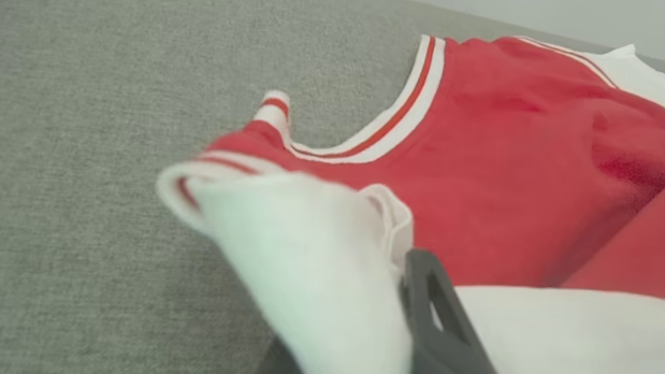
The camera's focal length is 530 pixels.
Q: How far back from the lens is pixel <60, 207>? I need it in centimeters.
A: 15.6 cm
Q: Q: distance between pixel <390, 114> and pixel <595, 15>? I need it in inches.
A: 18.0 in
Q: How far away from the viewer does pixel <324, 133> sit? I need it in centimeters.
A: 20.7 cm
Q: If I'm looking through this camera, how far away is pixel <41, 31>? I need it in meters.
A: 0.221 m
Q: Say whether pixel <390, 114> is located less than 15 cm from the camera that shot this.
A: No
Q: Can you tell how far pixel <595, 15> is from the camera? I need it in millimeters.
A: 565 mm
